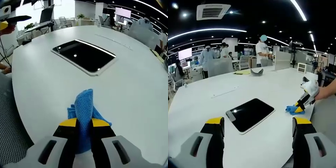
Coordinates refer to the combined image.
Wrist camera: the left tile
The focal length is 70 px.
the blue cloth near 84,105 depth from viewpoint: 10.6 cm
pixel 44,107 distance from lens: 13.3 cm
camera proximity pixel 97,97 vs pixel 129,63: pixel 97,97
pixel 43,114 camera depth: 12.3 cm
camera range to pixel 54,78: 18.3 cm
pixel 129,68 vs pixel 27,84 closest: pixel 27,84
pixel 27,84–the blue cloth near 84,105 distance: 17.7 cm
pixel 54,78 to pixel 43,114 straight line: 9.7 cm
